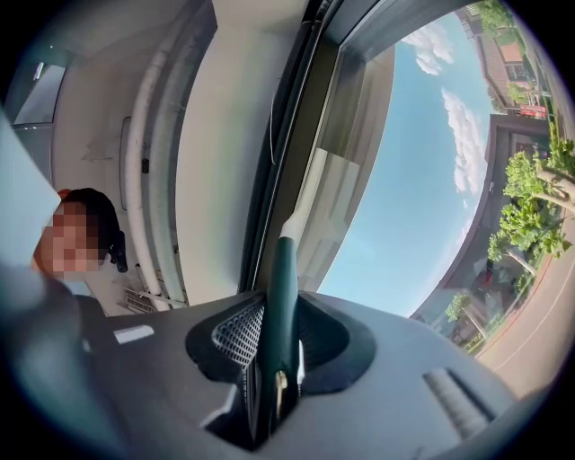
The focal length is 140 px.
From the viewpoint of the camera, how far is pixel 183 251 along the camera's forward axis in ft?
1.43

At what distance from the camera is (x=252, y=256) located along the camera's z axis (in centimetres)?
34.8

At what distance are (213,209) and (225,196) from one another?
0.06m

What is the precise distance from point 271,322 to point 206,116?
1.547 ft

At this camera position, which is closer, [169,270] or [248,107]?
[248,107]

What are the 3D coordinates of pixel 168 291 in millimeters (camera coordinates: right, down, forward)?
(-892, 484, 775)

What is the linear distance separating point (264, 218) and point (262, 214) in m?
0.01

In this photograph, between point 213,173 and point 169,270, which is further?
point 169,270

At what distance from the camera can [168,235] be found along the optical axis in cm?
62.0

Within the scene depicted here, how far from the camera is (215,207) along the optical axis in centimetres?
39.3

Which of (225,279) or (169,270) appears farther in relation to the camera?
(169,270)

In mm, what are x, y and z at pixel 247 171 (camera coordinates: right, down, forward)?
(-113, -160, 366)

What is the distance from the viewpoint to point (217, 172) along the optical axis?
0.35m

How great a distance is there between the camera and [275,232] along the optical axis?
1.053ft

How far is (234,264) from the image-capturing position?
492 mm

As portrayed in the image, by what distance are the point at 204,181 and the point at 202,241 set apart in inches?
8.16

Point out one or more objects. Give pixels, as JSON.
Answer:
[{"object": "dark green handle", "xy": [276, 296]}]

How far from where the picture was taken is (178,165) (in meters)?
0.32
